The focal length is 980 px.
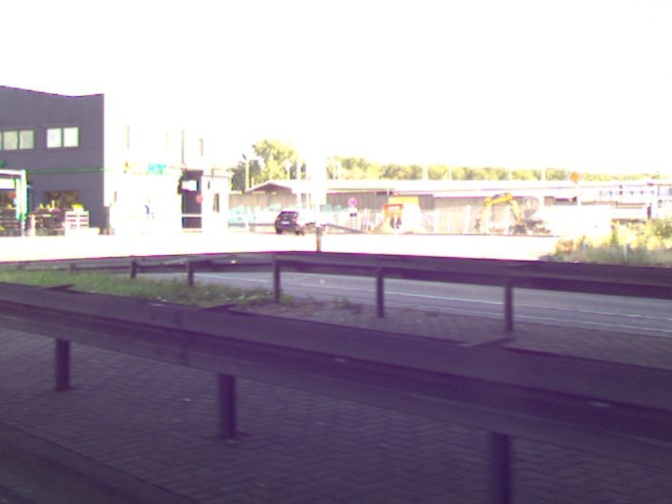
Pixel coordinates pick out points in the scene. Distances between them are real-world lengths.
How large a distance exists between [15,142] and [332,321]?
4649 cm

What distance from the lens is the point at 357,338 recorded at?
9748mm

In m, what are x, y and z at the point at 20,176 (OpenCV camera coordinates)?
(-16.05, -3.74, 49.24)

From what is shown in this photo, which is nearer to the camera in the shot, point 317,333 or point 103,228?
point 317,333

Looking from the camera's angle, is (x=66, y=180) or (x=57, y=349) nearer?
(x=57, y=349)

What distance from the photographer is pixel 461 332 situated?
10.4m

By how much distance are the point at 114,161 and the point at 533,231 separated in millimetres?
34628

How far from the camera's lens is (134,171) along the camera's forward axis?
53351mm

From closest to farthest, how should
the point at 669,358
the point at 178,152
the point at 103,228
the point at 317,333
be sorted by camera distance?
the point at 669,358 → the point at 317,333 → the point at 103,228 → the point at 178,152

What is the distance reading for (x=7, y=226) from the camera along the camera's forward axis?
165ft

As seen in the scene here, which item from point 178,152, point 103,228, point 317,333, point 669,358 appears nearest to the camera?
point 669,358

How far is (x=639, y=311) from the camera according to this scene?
1516cm

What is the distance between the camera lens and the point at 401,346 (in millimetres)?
9254

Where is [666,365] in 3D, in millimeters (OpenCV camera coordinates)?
(2767, 917, 8310)

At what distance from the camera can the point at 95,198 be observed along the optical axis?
169 feet

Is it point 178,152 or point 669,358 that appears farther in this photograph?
point 178,152

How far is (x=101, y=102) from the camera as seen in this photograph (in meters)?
51.3

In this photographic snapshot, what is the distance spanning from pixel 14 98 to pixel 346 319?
4682 centimetres

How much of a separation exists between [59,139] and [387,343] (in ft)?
152

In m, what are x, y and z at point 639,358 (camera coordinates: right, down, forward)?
(2.65, 0.90, 8.69)

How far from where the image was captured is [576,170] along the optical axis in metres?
31.1

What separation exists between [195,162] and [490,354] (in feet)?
170

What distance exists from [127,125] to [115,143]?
131 cm
